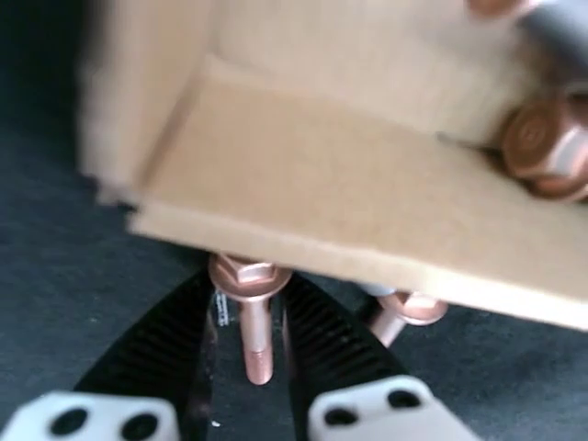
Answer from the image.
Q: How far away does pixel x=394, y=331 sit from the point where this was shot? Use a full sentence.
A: Measured from the camera, pixel x=394, y=331 is 5 in away.
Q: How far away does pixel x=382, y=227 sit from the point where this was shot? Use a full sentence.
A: Measured from the camera, pixel x=382, y=227 is 3 in away.
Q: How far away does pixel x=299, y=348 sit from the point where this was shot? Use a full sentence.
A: Measured from the camera, pixel x=299, y=348 is 4 in away.
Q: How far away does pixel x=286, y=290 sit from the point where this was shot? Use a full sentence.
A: Measured from the camera, pixel x=286, y=290 is 5 in away.
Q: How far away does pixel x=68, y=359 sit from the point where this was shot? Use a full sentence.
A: Measured from the camera, pixel x=68, y=359 is 7 in away.
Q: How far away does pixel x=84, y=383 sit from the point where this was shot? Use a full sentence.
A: Measured from the camera, pixel x=84, y=383 is 3 in away.
